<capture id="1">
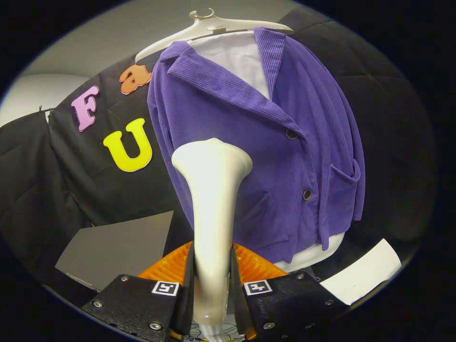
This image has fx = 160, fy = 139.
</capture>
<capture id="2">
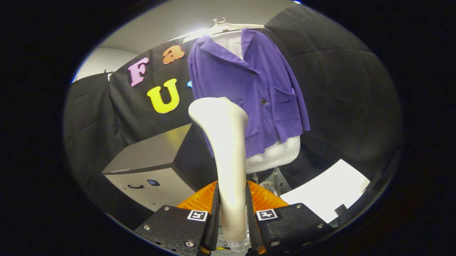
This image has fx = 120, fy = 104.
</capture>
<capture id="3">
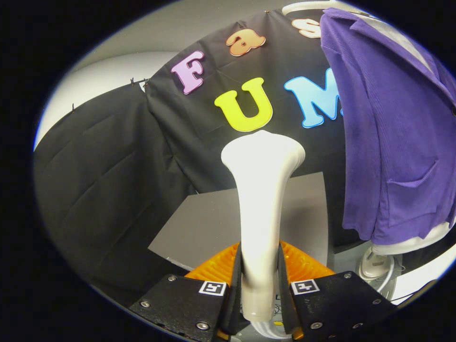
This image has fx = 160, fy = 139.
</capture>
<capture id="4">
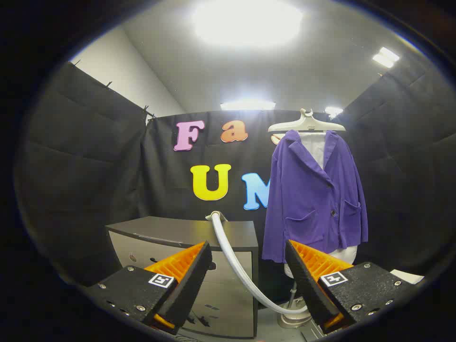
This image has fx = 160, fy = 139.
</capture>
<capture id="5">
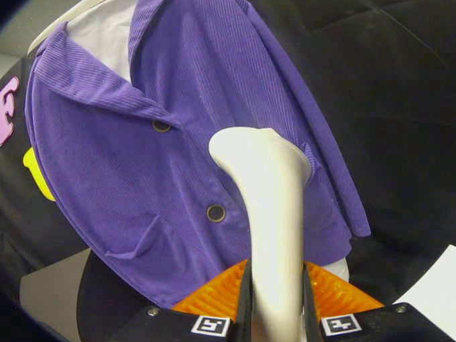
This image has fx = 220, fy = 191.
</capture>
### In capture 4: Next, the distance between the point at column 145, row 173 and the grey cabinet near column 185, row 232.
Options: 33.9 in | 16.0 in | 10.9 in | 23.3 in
33.9 in

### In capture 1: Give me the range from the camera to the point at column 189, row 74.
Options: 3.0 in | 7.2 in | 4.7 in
7.2 in

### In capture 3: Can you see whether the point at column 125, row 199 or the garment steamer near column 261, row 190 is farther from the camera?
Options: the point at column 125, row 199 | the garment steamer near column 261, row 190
the point at column 125, row 199

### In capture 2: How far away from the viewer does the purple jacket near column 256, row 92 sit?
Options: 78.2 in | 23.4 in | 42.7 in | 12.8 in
12.8 in

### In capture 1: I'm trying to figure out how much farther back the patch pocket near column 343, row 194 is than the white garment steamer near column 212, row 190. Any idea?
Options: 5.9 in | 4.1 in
4.1 in

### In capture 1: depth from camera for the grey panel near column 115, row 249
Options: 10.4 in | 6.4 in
10.4 in

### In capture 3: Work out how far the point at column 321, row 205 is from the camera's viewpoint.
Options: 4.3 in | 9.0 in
9.0 in

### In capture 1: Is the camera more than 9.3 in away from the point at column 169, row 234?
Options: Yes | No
Yes

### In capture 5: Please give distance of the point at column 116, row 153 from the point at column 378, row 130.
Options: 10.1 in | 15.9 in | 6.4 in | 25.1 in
25.1 in

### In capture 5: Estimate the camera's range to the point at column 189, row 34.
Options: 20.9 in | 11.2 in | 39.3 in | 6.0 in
6.0 in

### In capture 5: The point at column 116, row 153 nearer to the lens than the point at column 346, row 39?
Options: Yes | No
Yes

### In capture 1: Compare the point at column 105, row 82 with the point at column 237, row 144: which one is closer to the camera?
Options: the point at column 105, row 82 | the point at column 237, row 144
the point at column 237, row 144

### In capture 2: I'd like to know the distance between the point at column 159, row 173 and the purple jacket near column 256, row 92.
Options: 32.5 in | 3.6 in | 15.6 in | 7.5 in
15.6 in

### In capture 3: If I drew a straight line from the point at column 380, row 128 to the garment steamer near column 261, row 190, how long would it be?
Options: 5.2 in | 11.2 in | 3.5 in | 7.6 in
7.6 in

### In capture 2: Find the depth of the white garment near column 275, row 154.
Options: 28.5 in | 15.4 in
15.4 in

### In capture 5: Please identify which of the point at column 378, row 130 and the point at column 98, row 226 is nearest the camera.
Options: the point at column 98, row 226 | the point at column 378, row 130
the point at column 98, row 226

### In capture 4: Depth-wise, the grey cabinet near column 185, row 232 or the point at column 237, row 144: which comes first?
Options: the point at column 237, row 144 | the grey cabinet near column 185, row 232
the grey cabinet near column 185, row 232

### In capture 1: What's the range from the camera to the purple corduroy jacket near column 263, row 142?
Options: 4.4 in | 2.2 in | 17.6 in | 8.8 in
8.8 in

